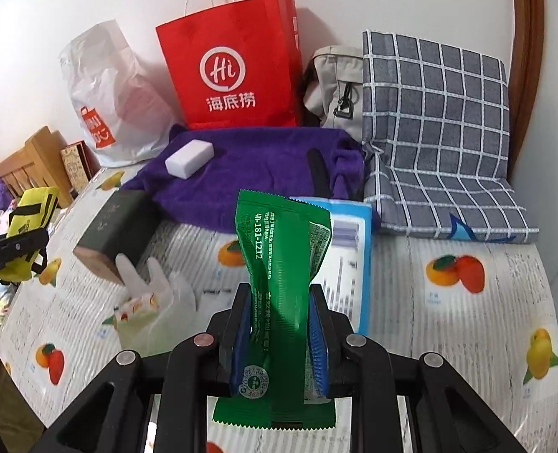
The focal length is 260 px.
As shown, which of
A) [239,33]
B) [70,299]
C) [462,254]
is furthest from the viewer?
[239,33]

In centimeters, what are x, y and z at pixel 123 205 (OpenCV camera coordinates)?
(-21.5, -3.0, 30.9)

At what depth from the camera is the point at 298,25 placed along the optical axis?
38.9cm

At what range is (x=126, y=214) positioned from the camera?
0.972 feet

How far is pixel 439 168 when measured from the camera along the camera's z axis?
1.123 feet

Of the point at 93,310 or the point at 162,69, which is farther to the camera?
the point at 162,69

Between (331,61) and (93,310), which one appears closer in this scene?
(93,310)

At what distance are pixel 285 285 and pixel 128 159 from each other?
52.8cm

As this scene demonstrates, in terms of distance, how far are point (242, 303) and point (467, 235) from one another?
29.6 centimetres

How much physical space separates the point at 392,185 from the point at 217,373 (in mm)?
324

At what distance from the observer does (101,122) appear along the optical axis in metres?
0.39

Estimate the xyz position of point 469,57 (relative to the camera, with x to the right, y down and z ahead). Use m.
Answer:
(0.297, -0.264, 0.250)

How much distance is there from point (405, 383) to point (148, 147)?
1.820 ft

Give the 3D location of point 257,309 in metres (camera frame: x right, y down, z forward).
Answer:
(-0.009, 0.035, 0.105)

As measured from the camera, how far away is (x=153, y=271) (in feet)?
0.94

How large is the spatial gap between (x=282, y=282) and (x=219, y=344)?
4.5 cm

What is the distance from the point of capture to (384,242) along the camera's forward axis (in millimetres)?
289

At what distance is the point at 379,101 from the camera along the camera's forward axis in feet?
1.00

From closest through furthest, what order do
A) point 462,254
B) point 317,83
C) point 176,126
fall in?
point 462,254 < point 317,83 < point 176,126

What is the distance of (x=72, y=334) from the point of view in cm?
24.5

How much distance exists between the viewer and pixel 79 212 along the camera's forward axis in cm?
42.9

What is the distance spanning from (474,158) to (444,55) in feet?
0.56
